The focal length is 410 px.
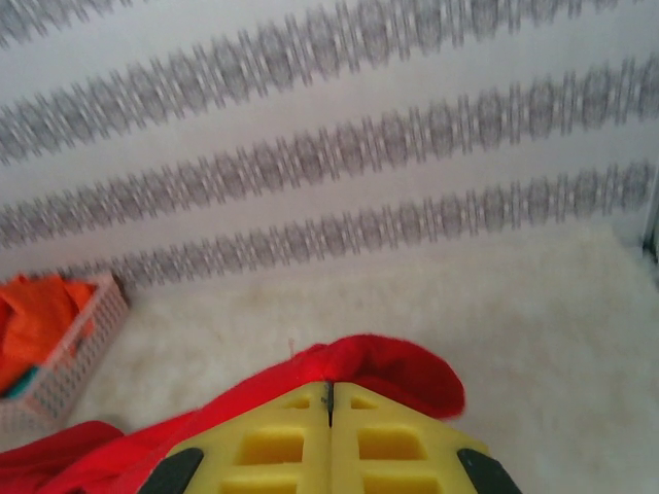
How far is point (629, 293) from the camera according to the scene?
48.7 centimetres

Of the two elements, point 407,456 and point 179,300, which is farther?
point 179,300

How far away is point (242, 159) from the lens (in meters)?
0.566

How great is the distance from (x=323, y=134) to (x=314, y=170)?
54 millimetres

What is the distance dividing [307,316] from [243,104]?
310 millimetres

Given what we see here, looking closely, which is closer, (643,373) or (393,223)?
(643,373)

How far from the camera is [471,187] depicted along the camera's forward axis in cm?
55.9

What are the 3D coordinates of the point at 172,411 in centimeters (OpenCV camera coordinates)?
(-20.9, 21.2, 53.5)

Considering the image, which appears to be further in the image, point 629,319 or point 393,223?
point 393,223

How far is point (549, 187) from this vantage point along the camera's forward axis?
0.548 meters

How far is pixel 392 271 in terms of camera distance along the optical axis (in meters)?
0.639

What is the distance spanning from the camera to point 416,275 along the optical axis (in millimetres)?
616

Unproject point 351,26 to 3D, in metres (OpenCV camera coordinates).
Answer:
(0.025, -0.255, 0.455)

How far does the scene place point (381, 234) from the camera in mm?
619

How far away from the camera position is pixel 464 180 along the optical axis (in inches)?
21.81

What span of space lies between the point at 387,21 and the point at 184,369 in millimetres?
530

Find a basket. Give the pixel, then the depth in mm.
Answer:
(78, 361), 602 mm

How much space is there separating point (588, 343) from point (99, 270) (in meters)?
0.755
